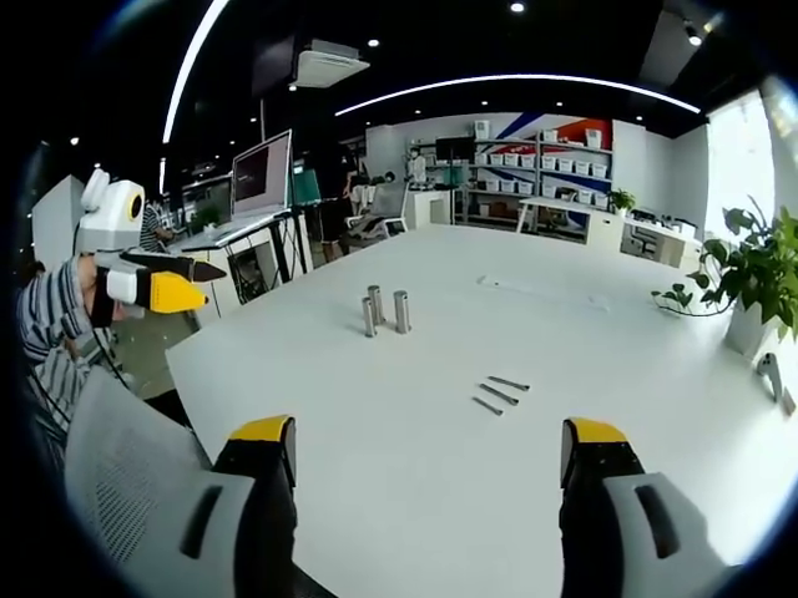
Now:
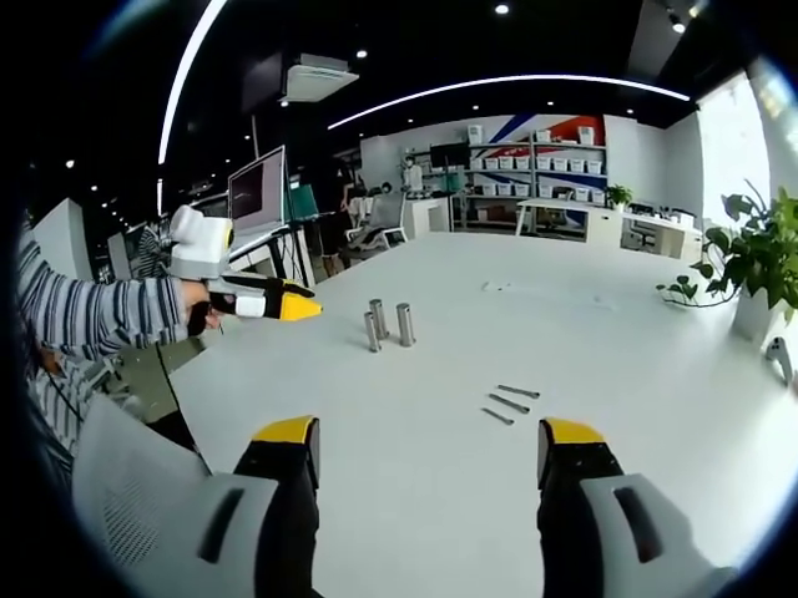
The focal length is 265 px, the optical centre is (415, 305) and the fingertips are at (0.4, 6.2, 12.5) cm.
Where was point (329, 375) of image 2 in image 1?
[324, 359]
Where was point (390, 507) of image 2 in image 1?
[380, 493]
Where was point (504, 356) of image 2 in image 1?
[497, 349]
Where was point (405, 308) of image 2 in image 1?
[403, 295]
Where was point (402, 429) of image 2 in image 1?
[394, 414]
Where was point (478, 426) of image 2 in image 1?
[469, 416]
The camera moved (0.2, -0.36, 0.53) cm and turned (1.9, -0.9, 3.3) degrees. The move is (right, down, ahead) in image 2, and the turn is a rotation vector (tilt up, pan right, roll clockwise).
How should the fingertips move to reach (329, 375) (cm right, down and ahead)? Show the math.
Match in image 1: (324, 359)
Lens distortion: small
Corrected for the turn = (324, 359) rotated by (-1.9, 0.9, -3.3) degrees = (331, 373)
Disparity in x = 331 - 329 = 2 px, too small to triangulate
Depth by eye ≈ 35.3 cm
Right of the camera ≈ -12.1 cm
Down from the camera ≈ 10.0 cm
Offset = (right, down, depth) - fingertips = (-12.1, 10.0, 35.3) - (0.4, 6.2, 12.5) = (-12.5, 3.8, 22.8) cm
Would closing now pinch that exact spot? no
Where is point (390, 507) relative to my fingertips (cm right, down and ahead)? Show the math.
Match in image 1: (380, 493)
Lens distortion: too large to triangulate
Depth by eye ≈ 17.7 cm
Right of the camera ≈ -2.1 cm
Down from the camera ≈ 17.4 cm
Offset = (right, down, depth) - fingertips = (-2.1, 17.4, 17.7) - (0.4, 6.2, 12.5) = (-2.5, 11.2, 5.2) cm
Would closing now pinch that exact spot? no
